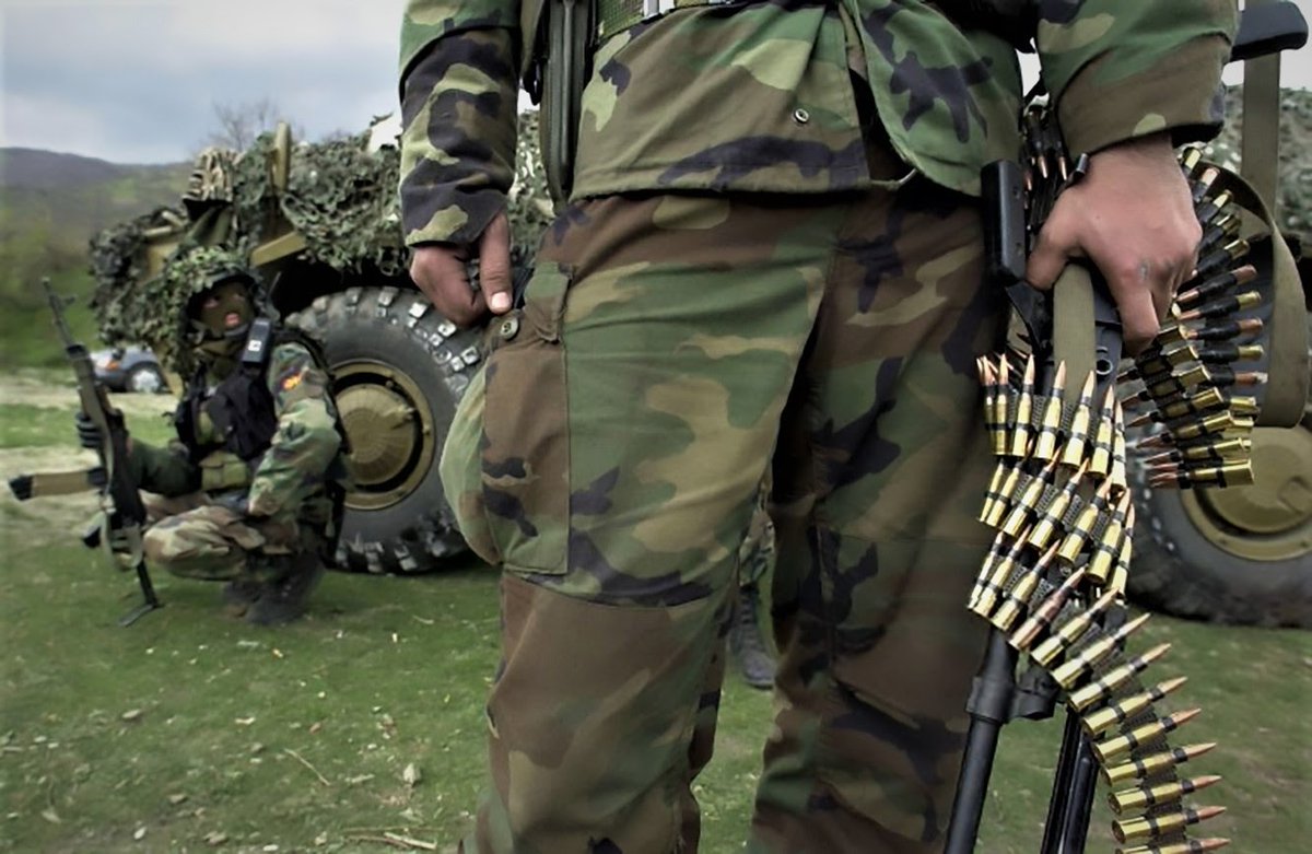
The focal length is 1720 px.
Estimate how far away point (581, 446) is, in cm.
118.1
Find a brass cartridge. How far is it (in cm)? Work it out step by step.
Location: (1128, 708)
Opposite edges: (1085, 729), (1187, 677)
Size in the image = sqrt((1187 - 1085)^2 + (729 - 677)^2) = 114 px
Actual size: about 7.7 cm
Depth = focal length * actual size / size in the image = 1720 * 7.7 / 114 = 116.2 cm
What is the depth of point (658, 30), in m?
1.190
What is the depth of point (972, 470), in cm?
124.6
